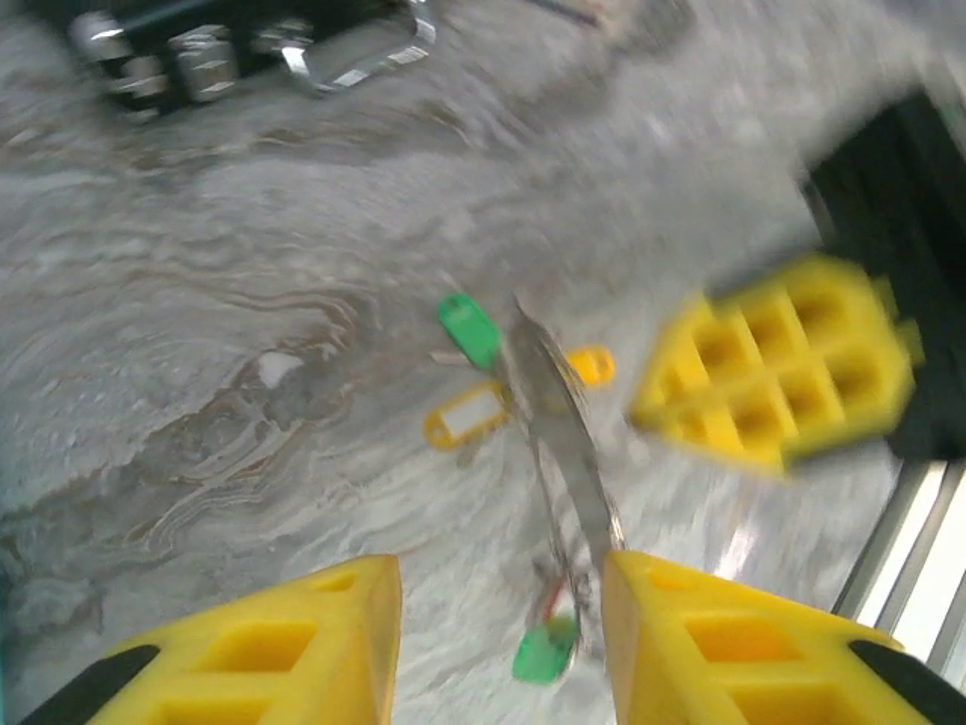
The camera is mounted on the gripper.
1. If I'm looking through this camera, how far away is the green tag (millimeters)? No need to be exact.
324mm
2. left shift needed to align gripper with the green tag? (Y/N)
Y
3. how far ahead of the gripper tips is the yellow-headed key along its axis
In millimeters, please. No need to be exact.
196mm
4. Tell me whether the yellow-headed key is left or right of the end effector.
Left
